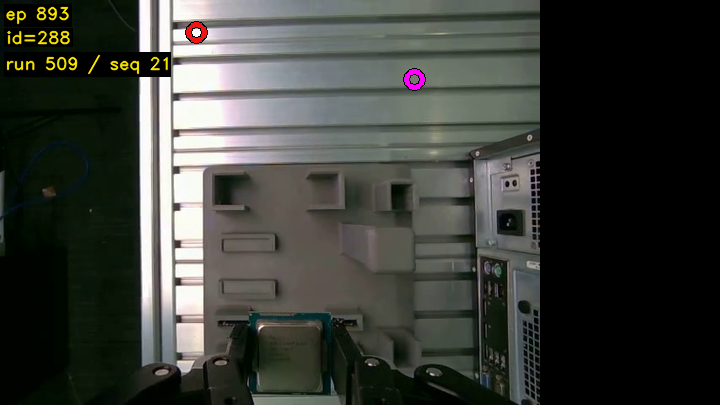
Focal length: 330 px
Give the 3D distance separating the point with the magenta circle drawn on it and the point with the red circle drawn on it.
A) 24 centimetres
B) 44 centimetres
A
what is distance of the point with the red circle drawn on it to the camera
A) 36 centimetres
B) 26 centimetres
A
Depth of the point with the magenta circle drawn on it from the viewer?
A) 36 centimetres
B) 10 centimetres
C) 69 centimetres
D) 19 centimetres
A
